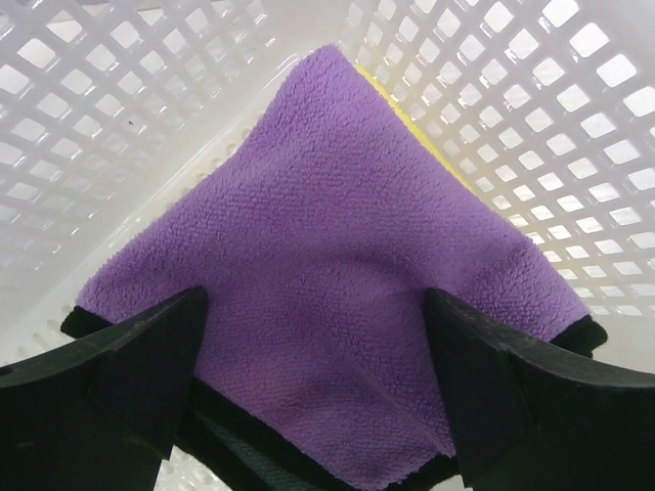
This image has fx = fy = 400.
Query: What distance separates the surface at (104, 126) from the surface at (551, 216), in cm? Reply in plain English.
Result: Somewhere around 16.3 centimetres.
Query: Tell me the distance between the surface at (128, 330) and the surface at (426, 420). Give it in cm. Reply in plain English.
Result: It comes to 9.6 centimetres.
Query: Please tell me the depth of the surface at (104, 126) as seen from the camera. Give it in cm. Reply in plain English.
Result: Somewhere near 13.7 centimetres.
